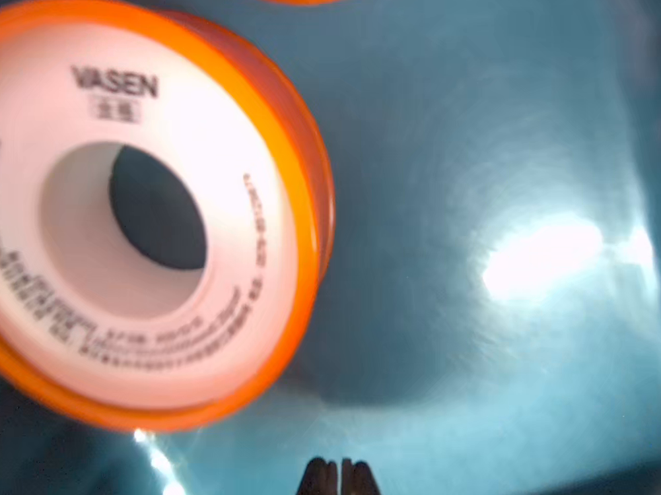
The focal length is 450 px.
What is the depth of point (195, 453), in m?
0.121
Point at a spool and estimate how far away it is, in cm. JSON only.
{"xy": [134, 344], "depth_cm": 8.4}
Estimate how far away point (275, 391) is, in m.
0.113
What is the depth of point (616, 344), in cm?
9.9
